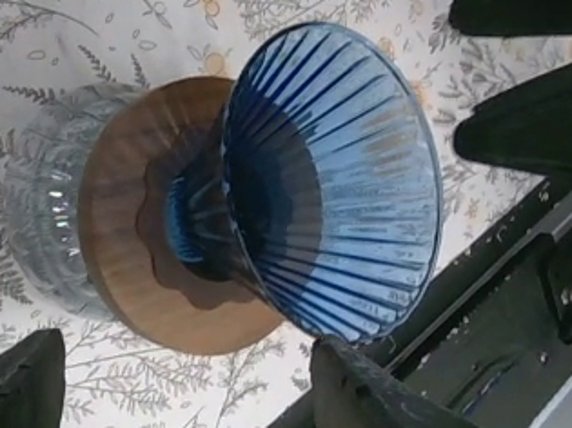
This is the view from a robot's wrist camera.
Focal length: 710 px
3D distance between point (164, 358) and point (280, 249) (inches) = 5.1
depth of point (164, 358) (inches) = 14.2
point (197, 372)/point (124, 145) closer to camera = point (124, 145)
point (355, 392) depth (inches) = 4.3
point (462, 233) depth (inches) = 20.5
